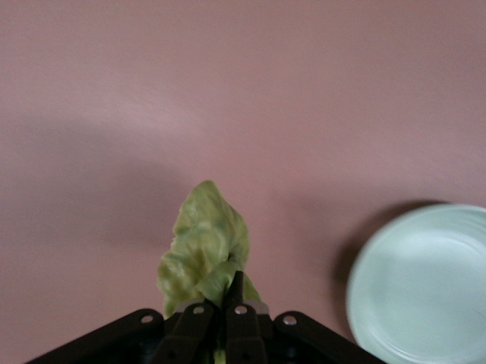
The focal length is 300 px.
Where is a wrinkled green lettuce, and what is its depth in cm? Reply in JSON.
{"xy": [209, 248], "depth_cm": 15.5}
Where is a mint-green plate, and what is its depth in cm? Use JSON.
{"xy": [415, 305], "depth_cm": 31.6}
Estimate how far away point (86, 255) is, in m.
0.353
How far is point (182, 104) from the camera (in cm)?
32.4
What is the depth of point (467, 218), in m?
0.293
